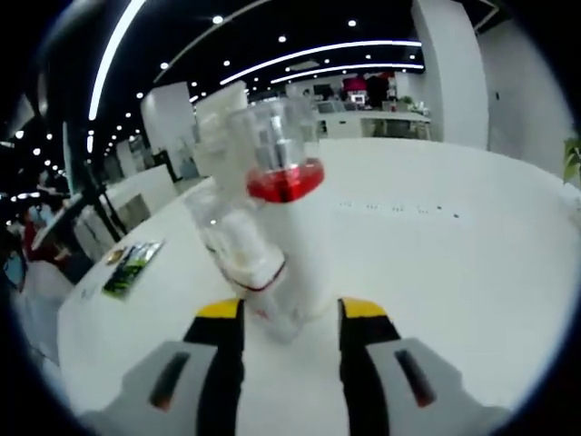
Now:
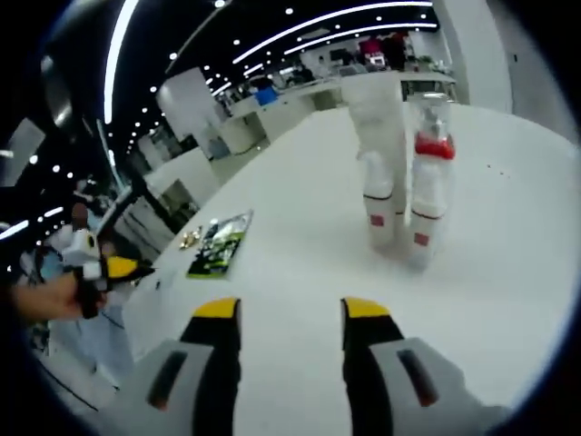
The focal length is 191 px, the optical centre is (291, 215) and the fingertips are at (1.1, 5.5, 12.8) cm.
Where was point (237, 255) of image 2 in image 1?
[137, 280]
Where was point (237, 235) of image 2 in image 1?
[141, 262]
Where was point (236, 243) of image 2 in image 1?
[138, 270]
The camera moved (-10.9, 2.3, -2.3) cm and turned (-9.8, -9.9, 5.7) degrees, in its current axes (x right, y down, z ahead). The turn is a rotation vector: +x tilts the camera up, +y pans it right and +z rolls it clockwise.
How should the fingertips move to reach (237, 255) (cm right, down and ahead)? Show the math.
Same point in image 1: (137, 280)
Lens distortion: too large to triangulate
Estimated depth ~ 29.9 cm
Right of the camera ~ -8.9 cm
Down from the camera ~ 6.5 cm
Offset = (right, down, depth) - fingertips = (-8.9, 6.5, 29.9) - (1.1, 5.5, 12.8) = (-10.0, 1.0, 17.1) cm
Between the fingers? no
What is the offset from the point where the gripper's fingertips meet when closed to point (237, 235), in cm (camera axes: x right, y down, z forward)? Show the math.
Same point in image 1: (141, 262)
Lens distortion: too large to triangulate
Estimated depth ~ 33.5 cm
Right of the camera ~ -9.9 cm
Down from the camera ~ 3.6 cm
Offset = (right, down, depth) - fingertips = (-9.9, 3.6, 33.5) - (1.1, 5.5, 12.8) = (-11.0, -1.9, 20.7) cm
Between the fingers? no
